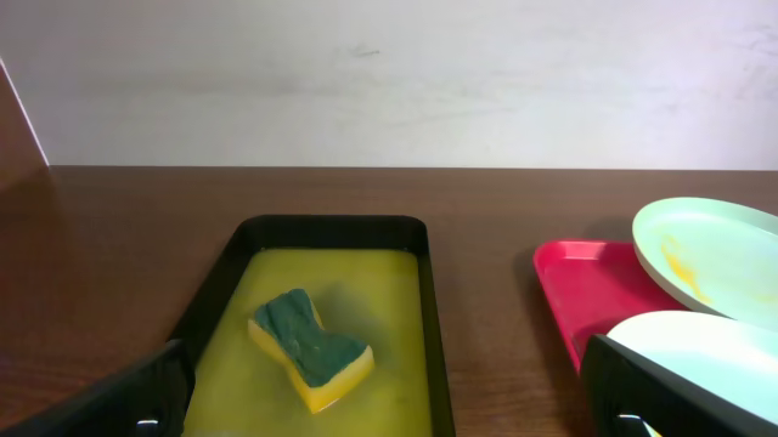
### What lateral correction lines the TCP up with the sponge near (x=309, y=347), in inches?
left: 2.2 inches

### After a 11 inches push forward along its pointing axis, is the end effector still shy of the sponge near (x=309, y=347)?
no

